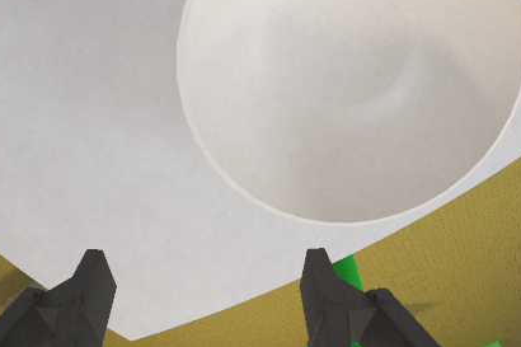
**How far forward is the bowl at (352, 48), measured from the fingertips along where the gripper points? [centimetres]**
Approx. 10.9 centimetres.

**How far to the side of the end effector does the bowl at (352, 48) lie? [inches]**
Right: 3.2 inches.

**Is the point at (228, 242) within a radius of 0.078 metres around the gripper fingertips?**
Nope.

